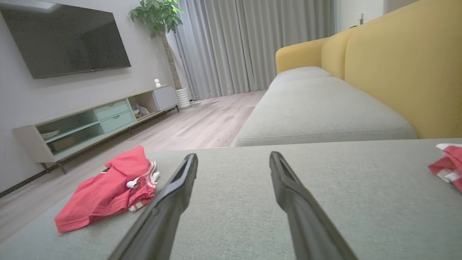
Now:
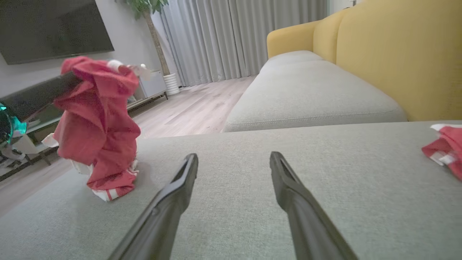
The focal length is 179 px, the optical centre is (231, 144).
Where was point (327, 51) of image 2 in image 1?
[336, 67]
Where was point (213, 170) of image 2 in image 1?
[231, 182]
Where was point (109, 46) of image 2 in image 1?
[126, 63]
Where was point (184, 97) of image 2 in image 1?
[194, 110]
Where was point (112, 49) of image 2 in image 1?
[128, 65]
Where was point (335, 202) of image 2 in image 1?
[347, 215]
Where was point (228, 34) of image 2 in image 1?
[238, 50]
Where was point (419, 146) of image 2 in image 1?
[426, 163]
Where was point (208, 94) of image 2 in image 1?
[218, 107]
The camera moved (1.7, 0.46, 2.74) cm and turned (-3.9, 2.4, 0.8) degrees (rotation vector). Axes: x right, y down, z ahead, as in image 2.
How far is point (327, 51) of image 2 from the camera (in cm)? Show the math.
Match in image 1: (336, 67)
Lens distortion: small
With the camera's turn undone = (336, 67) rotated by (3.9, -2.4, -0.8) degrees = (328, 53)
Parallax in y = 53 - 51 = 2 px, too small to triangulate
Depth ≈ 140.0 cm
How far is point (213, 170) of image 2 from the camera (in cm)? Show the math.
Match in image 1: (231, 182)
Lens distortion: small
With the camera's turn undone = (231, 182) rotated by (3.9, -2.4, -0.8) degrees = (224, 170)
Parallax in x = 224 - 213 = 11 px
Pixels from centre = 224 - 231 = -7 px
Depth = (focal length · move right - pixels from centre · move ahead) / parallax = (179 · 1.7 - (-7) · 2.74) / 11 = (304.3 - (-19.18)) / 11 = 323.48 / 11 = 29.4 cm
